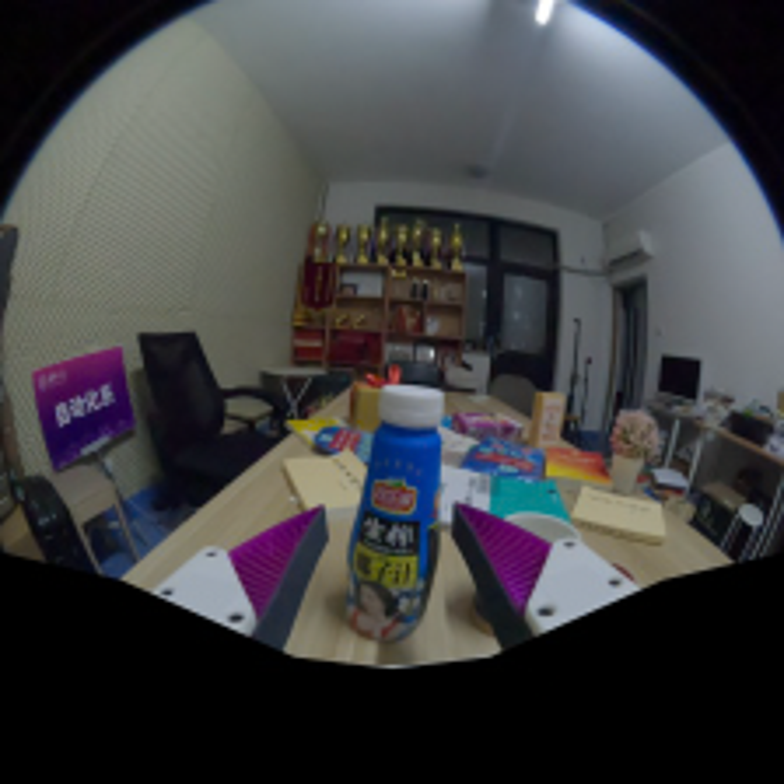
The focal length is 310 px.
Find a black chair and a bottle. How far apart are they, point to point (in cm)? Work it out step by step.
Black chair: at (194, 397), depth ≈ 126.4 cm
Bottle: at (397, 519), depth ≈ 17.7 cm
Offset in the image plane ≈ 97.8 cm
Depth offset = 126.4 - 17.7 = 108.7 cm
Distance = √(offset in the image plane² + depth offset²) = √(97.8² + 108.7²) = 146.2 cm
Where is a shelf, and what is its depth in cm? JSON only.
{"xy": [390, 302], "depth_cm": 311.9}
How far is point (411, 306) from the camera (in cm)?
310.9
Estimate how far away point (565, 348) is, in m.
3.29
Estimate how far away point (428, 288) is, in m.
3.10
